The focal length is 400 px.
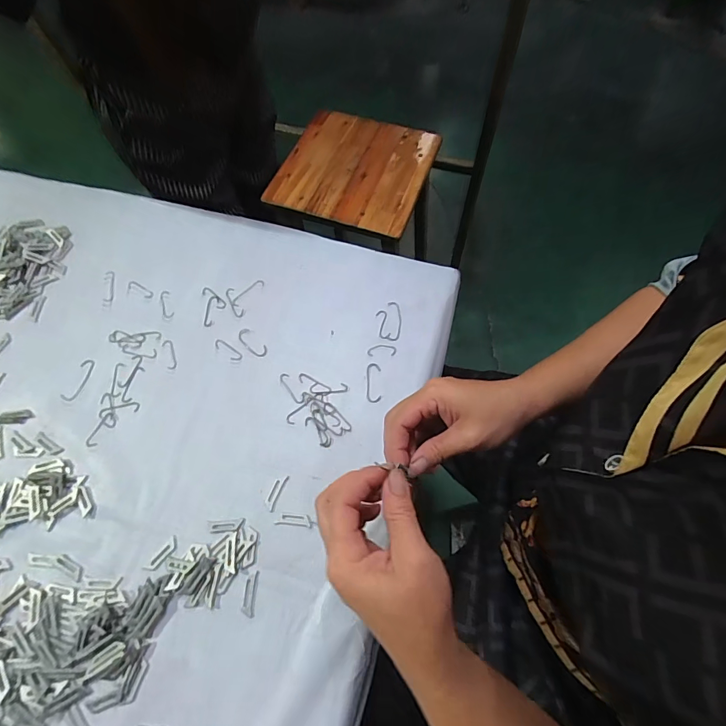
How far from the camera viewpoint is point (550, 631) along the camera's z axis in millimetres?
349

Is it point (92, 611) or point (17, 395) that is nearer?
point (92, 611)

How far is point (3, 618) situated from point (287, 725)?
0.883 ft

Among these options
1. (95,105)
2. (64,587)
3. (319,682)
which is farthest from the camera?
(95,105)

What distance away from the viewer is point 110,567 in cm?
38.7

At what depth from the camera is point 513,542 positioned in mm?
384

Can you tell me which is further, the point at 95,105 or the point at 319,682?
the point at 95,105

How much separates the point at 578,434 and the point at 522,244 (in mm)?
1487

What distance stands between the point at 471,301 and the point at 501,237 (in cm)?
33.6

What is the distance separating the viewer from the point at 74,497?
41.4 centimetres

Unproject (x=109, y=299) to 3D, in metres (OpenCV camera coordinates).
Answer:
(-0.314, -0.081, 0.508)

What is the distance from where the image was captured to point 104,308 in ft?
1.656

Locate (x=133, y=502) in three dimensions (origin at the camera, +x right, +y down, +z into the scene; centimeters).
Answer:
(-22.7, 13.8, 41.1)

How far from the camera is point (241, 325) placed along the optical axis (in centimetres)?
48.0

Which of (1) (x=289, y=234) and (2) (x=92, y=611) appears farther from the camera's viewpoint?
(1) (x=289, y=234)

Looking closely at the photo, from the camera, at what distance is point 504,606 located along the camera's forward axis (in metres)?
0.384

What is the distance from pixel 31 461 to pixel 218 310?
0.797 feet

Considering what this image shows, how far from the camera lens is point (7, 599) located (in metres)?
0.380

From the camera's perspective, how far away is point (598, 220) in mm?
1625

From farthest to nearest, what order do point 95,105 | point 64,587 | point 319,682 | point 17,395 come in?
point 95,105
point 17,395
point 64,587
point 319,682

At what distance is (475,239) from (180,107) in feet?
3.611

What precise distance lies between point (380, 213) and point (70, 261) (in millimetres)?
494

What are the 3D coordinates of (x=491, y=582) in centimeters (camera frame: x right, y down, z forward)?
(12.9, 21.7, 39.7)
